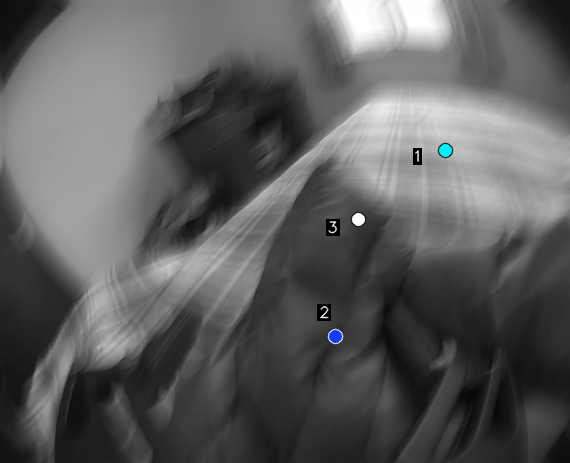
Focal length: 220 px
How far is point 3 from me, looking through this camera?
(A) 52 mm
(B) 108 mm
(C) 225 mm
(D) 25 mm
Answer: (B)
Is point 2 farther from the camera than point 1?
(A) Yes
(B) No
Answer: (B)
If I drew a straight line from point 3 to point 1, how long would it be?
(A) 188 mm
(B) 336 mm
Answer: (B)
